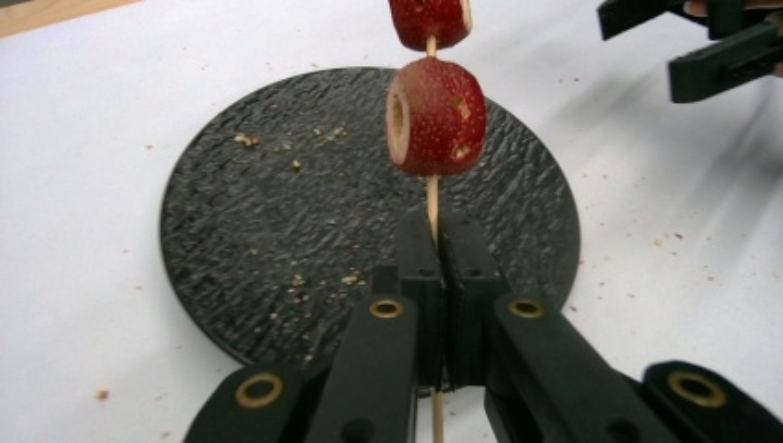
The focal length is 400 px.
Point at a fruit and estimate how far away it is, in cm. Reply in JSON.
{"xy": [436, 106], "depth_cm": 8.4}
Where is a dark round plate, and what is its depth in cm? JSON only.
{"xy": [283, 207], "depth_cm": 21.0}
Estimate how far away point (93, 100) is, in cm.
26.2
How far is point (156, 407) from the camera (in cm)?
16.0
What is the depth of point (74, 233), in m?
0.203
